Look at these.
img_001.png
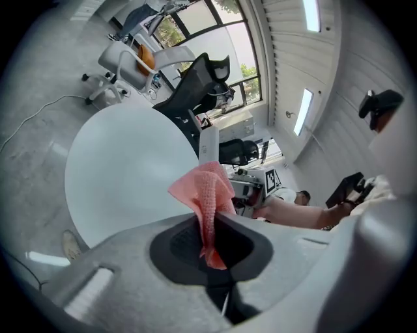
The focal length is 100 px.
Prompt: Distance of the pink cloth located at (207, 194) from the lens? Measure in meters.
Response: 0.09

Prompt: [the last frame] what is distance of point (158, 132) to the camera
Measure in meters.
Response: 0.28

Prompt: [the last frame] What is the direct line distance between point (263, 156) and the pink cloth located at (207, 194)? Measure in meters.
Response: 4.93

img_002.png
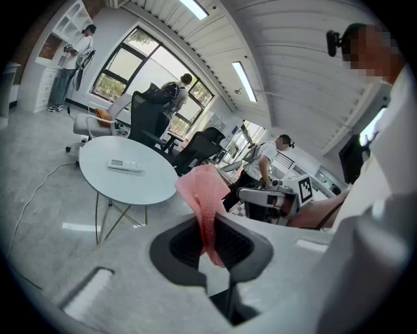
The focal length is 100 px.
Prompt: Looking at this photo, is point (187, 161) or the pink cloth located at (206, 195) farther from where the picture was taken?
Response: point (187, 161)

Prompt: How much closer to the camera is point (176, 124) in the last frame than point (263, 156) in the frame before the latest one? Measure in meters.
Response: 0.78

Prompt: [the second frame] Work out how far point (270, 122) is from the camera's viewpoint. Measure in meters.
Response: 2.80

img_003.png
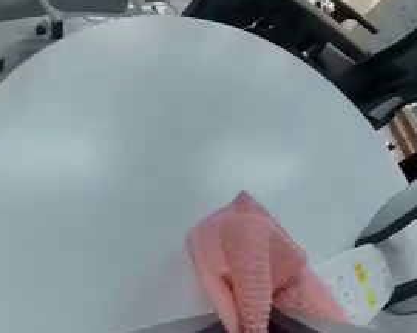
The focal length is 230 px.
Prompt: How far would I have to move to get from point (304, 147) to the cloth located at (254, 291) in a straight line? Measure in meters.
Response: 0.17

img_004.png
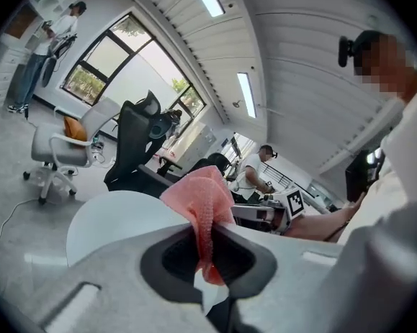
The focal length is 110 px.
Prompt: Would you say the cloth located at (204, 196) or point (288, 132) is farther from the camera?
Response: point (288, 132)

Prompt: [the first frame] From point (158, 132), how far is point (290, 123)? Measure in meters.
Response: 3.60

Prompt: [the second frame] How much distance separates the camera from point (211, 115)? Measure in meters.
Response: 3.23

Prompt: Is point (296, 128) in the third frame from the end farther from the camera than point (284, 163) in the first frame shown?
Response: No

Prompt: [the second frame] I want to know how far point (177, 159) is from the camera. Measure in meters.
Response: 1.33

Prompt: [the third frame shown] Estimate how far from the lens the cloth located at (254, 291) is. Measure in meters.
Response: 0.09

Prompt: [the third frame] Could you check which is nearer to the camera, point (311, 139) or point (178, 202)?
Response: point (178, 202)

